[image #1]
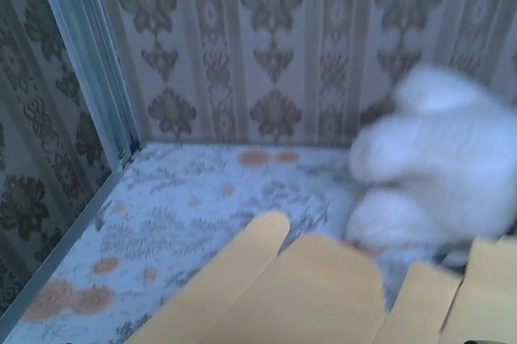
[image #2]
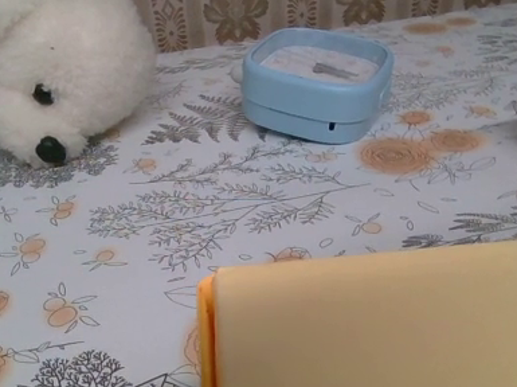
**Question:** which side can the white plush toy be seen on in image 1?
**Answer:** Right

